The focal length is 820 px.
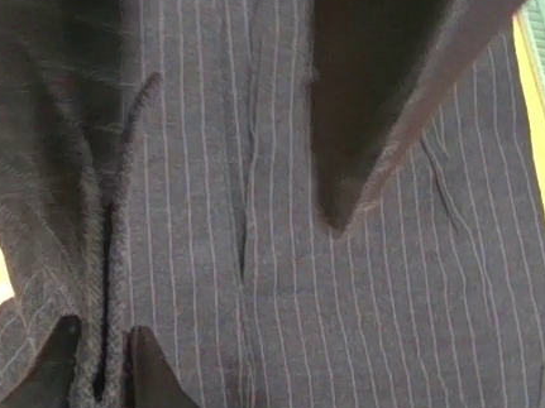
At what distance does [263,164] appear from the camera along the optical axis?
1.612ft

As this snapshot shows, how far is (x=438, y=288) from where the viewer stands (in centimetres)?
51.0

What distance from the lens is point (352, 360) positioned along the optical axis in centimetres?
46.5

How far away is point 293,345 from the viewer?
46.0cm

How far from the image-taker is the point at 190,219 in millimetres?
459

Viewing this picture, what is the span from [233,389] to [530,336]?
0.619ft

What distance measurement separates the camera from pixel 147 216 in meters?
0.450

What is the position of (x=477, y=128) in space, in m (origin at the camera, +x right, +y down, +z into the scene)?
(0.126, -0.047, 0.557)

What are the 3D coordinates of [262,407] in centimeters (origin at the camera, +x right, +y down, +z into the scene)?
(-0.7, 11.0, 44.2)

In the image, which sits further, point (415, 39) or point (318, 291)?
point (318, 291)

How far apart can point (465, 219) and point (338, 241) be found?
0.297 ft

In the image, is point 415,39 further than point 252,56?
No

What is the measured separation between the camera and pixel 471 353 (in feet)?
1.656

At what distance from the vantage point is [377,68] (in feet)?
0.404

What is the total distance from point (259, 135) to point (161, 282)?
11.1cm

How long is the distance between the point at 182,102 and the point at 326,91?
347 mm

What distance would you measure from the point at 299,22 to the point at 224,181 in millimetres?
120

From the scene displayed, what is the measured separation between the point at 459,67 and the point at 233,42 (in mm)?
402

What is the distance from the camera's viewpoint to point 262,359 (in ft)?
1.481

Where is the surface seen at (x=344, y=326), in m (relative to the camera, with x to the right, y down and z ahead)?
(0.038, 0.070, 0.474)
